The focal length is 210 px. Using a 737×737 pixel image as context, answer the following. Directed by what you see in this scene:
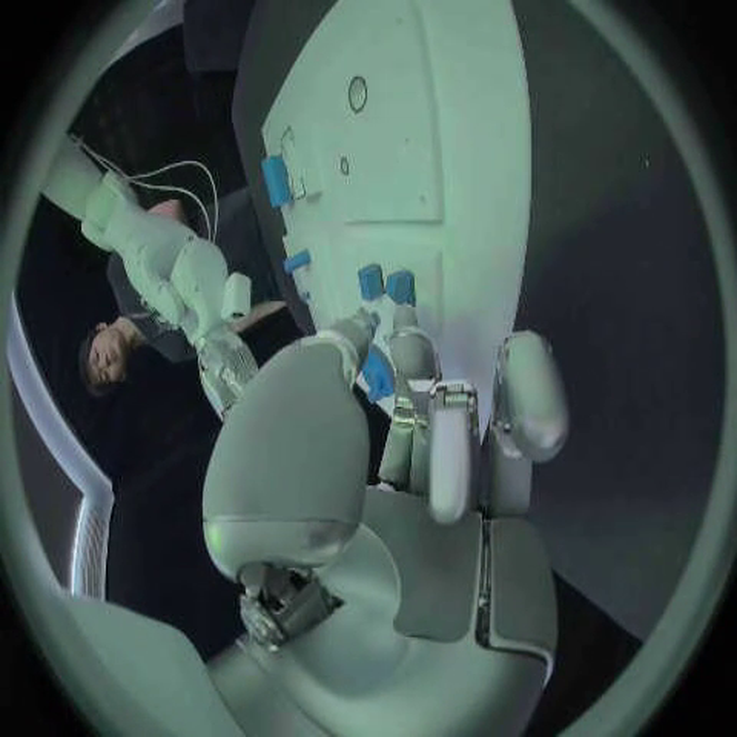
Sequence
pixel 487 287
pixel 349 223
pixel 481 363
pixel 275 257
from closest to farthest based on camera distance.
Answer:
pixel 487 287
pixel 481 363
pixel 349 223
pixel 275 257

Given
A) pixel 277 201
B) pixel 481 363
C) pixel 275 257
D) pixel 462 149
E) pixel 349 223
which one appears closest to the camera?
pixel 462 149

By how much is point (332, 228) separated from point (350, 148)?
0.259 feet

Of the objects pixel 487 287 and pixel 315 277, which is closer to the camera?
pixel 487 287

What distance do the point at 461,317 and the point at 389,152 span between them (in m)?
0.10

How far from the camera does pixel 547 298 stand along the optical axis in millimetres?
84

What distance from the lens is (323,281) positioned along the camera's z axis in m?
0.27

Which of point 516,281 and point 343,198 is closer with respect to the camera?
point 516,281

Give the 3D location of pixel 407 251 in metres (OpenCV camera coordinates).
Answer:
(0.027, -0.070, 0.141)

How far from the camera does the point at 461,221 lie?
102 mm

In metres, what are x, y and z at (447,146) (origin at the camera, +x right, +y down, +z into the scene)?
(0.042, -0.098, 0.084)

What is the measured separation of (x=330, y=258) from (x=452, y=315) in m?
0.15

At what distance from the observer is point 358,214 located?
15.7 cm

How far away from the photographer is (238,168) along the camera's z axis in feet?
1.42

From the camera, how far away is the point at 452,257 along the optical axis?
0.12 meters

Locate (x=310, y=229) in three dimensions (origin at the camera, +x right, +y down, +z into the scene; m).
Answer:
(-0.076, -0.143, 0.235)

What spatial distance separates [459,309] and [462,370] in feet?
0.14

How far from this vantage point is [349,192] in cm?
15.2

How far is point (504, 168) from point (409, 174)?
57mm

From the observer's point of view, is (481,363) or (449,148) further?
(481,363)

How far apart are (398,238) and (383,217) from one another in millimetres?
17

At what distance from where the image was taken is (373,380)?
0.822 feet

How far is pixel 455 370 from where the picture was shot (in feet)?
0.52
